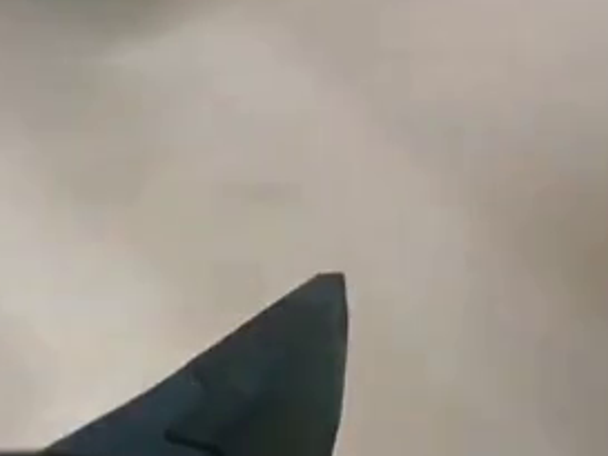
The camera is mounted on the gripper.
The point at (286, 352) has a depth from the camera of 0.08 m.
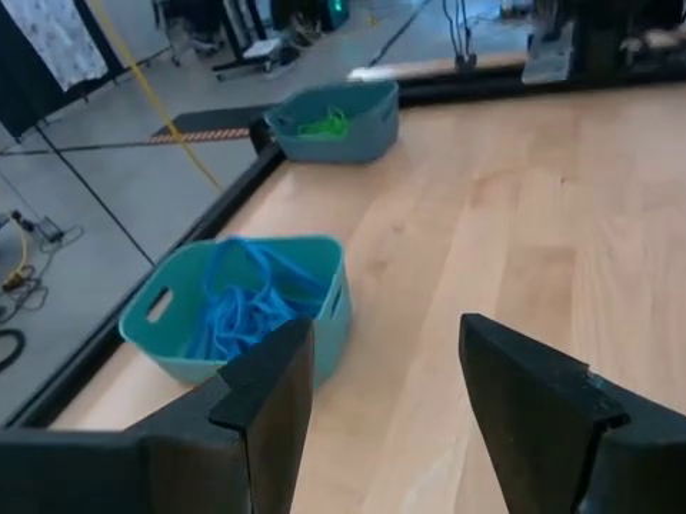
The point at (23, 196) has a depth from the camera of 3.41 m.
